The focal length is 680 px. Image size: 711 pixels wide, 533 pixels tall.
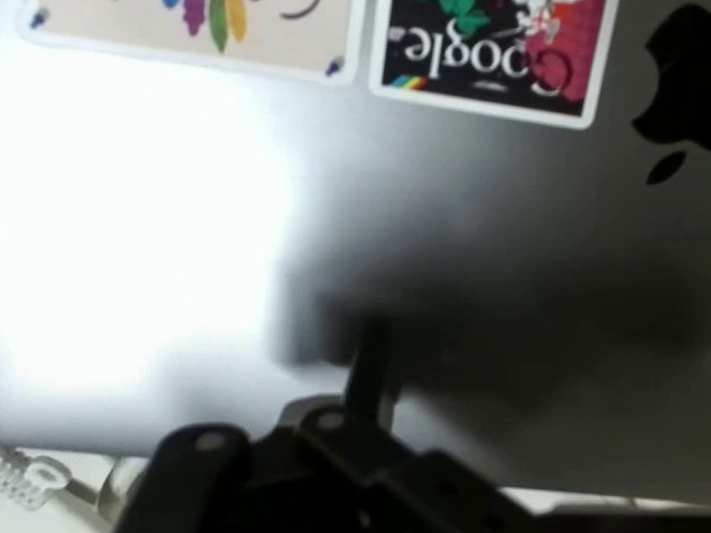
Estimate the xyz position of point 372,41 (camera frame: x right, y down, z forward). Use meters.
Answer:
(0.004, -0.045, 0.139)

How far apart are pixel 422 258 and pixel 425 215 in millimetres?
10

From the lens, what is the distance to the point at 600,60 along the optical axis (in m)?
0.14

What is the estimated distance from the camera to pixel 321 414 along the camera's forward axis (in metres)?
0.12

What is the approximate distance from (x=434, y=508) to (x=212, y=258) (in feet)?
0.29

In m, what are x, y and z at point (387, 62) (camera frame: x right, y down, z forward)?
(0.007, -0.042, 0.140)

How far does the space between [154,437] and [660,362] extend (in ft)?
0.41

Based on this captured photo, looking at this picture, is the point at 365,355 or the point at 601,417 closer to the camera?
the point at 365,355

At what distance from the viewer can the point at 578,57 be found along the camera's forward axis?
136 mm

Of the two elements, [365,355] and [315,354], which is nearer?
[365,355]

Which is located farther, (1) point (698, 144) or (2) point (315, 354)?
(2) point (315, 354)

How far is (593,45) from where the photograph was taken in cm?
13.5

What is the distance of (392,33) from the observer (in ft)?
0.45

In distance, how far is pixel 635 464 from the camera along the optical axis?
166mm

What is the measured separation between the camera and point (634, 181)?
0.469ft

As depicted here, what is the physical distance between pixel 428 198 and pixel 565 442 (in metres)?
0.07

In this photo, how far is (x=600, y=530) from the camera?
0.09 m

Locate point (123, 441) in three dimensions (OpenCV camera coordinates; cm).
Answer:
(-5.6, 4.3, 17.5)

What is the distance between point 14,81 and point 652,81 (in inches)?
5.13

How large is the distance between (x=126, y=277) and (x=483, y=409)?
89 mm

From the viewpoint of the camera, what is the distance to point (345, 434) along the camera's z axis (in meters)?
0.11
